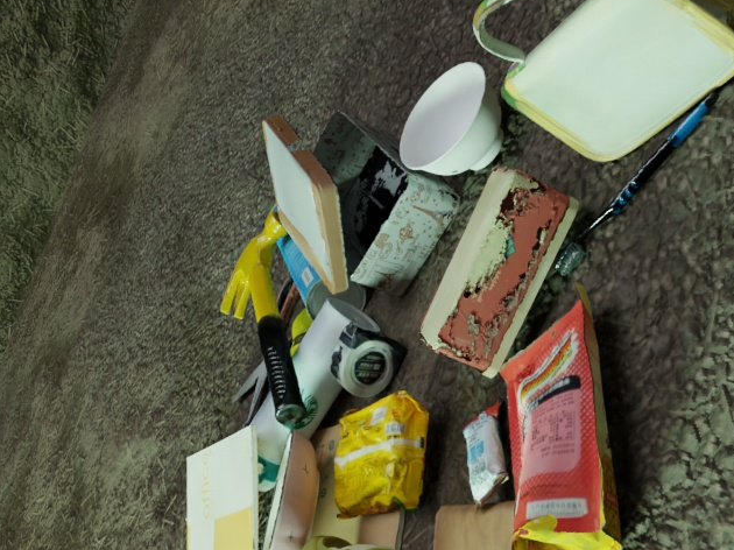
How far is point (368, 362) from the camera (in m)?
1.06
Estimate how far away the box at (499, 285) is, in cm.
91.8
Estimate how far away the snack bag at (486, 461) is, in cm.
88.7
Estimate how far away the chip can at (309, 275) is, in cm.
125.6
